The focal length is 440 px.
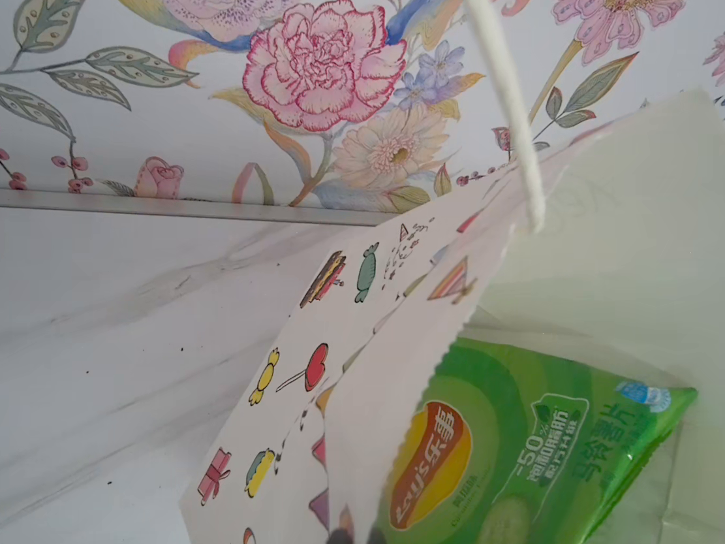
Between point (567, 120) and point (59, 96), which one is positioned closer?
point (59, 96)

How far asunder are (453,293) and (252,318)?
1.235 feet

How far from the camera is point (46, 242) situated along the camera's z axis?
43.3 cm

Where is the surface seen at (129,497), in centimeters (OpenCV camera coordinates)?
(-18.8, 17.0, 33.8)

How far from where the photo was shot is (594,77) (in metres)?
0.514

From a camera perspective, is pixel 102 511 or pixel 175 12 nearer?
pixel 102 511

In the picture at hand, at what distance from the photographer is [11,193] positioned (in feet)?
1.517

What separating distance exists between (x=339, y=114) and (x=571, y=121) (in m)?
0.293

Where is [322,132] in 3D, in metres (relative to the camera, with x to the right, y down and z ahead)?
(-0.045, -0.141, 0.490)

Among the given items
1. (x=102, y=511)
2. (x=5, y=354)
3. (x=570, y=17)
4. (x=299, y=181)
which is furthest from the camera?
(x=299, y=181)

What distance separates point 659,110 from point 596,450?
4.22 inches

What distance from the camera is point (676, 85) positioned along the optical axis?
54.3 centimetres

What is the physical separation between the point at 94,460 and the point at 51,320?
13.1cm

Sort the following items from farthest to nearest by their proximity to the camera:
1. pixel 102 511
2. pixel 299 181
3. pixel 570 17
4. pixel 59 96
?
pixel 299 181, pixel 570 17, pixel 59 96, pixel 102 511

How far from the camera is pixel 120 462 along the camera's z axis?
1.146ft

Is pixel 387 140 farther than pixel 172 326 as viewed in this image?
Yes

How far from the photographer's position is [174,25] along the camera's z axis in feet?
1.255

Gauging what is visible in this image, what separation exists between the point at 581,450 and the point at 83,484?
363mm

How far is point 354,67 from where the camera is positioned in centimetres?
44.3

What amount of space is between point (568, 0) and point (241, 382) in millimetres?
459

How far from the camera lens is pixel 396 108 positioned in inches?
19.19

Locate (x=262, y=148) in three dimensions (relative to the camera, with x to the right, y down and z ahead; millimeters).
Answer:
(-110, -125, 490)

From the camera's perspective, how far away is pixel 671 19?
0.476 m
